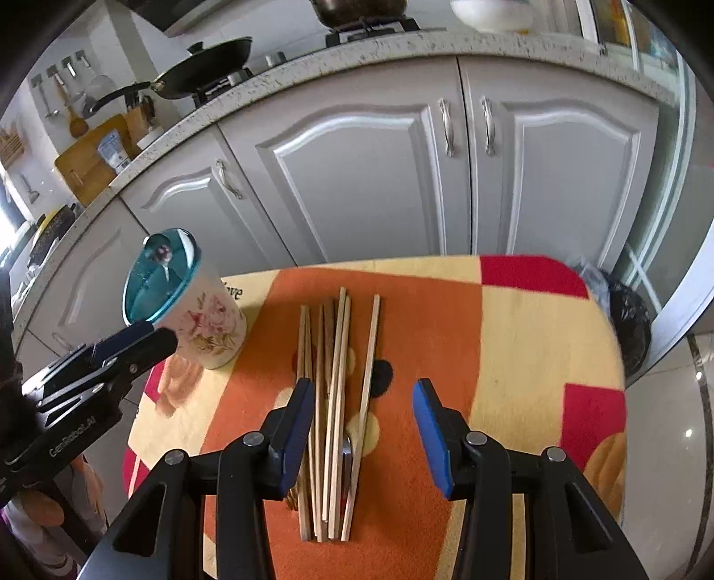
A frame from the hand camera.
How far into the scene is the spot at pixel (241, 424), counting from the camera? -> 9.8 inches
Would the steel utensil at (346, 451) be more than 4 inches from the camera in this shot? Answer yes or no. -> yes
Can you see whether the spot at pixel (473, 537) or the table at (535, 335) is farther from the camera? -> the table at (535, 335)
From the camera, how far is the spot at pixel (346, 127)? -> 15.3 inches
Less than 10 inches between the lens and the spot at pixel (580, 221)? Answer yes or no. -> no
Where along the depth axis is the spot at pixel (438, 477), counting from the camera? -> 2.9 inches
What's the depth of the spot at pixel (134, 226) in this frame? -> 23.3 inches
